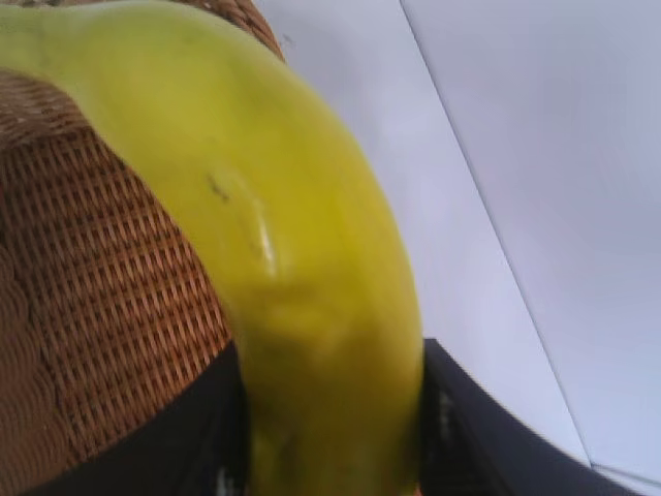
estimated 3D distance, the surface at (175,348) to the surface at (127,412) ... 38 millimetres
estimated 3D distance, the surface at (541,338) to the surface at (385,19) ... 250 millimetres
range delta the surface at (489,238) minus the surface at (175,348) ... 98 millimetres
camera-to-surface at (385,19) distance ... 365 millimetres
